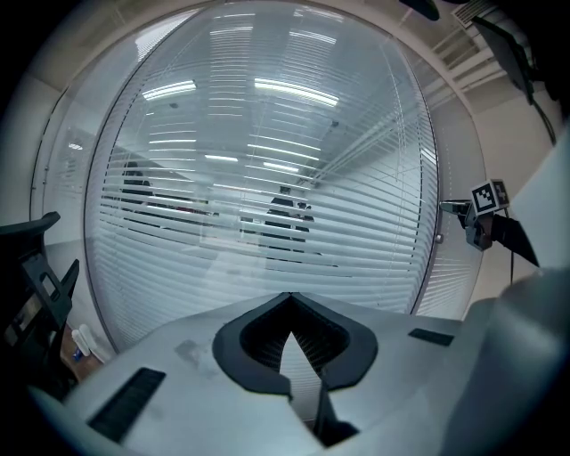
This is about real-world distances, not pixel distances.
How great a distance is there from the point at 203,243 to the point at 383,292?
1.620 ft

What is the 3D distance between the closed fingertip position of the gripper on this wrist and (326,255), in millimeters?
205

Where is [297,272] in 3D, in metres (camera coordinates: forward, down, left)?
(0.289, 0.101, -0.022)

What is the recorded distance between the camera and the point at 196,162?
0.800 ft

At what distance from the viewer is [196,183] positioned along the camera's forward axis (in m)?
0.25

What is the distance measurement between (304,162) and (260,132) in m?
0.12

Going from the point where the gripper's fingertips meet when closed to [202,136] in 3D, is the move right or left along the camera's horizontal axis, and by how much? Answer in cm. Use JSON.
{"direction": "left", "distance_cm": 18.2}

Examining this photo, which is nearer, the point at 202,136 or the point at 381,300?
the point at 202,136

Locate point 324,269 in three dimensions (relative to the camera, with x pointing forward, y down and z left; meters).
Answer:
(0.296, 0.096, -0.086)

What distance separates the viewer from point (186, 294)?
252mm

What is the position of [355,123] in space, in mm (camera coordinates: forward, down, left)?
(251, -248, -163)

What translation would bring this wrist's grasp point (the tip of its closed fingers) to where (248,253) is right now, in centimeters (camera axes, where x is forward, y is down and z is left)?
(16.4, 0.1, 8.8)

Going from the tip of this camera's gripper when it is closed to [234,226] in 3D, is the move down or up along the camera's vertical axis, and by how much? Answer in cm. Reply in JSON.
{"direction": "up", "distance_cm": 5.5}

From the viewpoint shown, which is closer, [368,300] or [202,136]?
[202,136]

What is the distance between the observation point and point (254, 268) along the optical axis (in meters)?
0.28

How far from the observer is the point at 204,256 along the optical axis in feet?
0.85

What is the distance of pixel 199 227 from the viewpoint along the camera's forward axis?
255 mm

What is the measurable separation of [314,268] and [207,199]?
275mm

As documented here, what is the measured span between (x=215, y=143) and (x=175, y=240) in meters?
0.22

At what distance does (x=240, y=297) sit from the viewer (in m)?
0.27

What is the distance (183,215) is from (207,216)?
0.06 metres

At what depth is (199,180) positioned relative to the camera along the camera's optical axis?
24.8 cm

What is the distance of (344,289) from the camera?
1.004ft

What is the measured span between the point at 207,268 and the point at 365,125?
501mm
